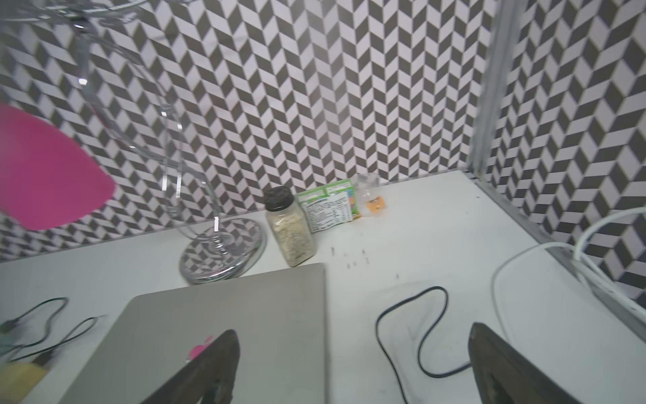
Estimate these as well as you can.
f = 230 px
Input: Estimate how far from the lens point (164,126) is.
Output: 42.9 centimeters
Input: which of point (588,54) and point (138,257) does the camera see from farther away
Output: Point (138,257)
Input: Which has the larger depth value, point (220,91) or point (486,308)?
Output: Point (220,91)
